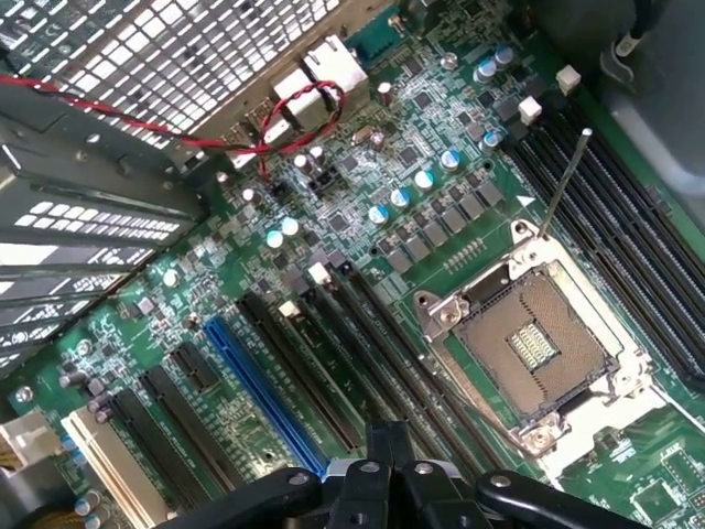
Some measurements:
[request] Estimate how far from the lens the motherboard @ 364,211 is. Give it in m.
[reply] 0.21 m
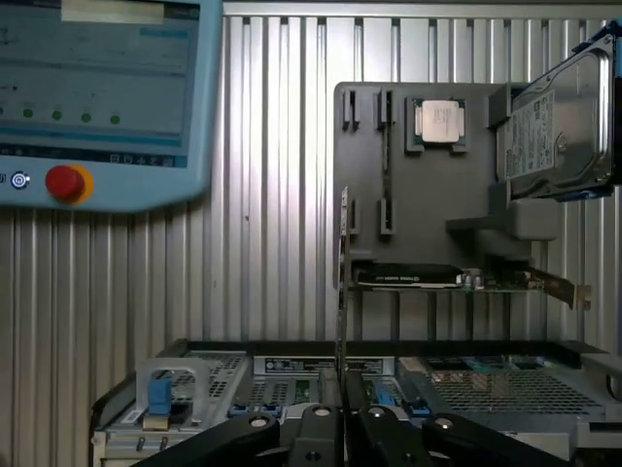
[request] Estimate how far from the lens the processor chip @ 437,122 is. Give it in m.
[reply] 0.38 m
